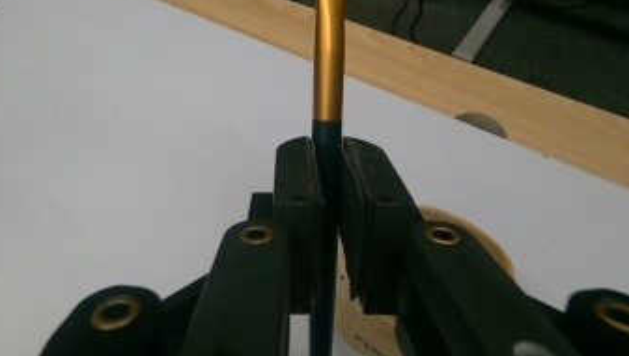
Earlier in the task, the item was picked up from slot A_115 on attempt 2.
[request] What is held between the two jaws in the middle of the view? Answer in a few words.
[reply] A thin dark and gold rod
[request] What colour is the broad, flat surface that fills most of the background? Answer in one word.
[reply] White
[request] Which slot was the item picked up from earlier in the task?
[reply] Slot A_115
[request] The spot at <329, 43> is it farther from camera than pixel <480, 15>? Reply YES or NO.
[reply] NO.
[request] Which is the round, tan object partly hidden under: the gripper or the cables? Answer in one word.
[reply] Gripper
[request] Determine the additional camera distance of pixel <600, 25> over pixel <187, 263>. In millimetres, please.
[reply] 1282 millimetres.
